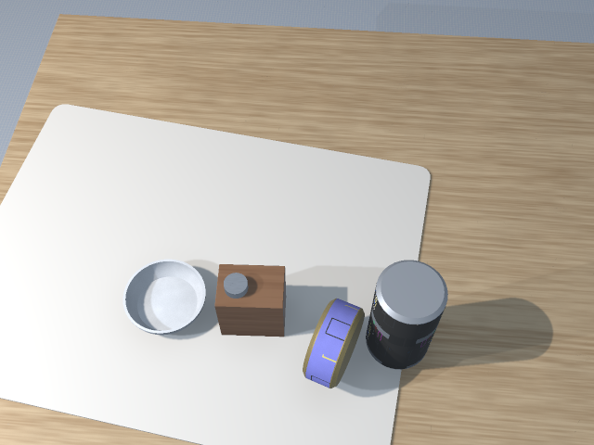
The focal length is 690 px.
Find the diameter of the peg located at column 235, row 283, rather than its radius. 24 millimeters
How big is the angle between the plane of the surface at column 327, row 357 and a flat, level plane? 42°
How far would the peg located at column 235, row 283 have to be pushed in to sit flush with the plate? 10 millimeters
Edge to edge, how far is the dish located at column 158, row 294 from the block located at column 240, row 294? 18 millimeters
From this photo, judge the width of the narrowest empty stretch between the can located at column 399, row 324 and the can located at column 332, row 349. 5 millimeters
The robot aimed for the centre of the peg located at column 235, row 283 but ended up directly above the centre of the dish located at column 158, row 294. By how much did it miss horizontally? 83 millimeters
